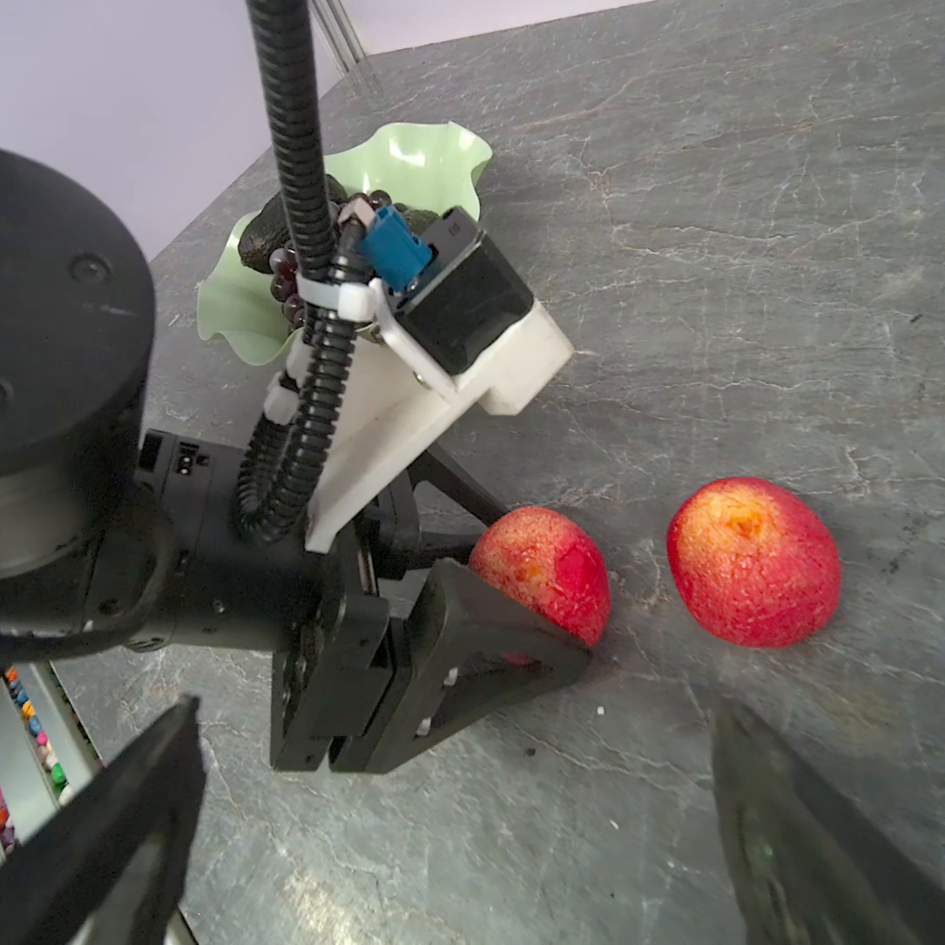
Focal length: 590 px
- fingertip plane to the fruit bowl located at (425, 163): 42 centimetres.
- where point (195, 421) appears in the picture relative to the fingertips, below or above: Above.
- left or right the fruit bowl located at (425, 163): Left.
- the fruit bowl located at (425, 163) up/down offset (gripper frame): 4 centimetres up.
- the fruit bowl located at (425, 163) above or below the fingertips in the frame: Above.
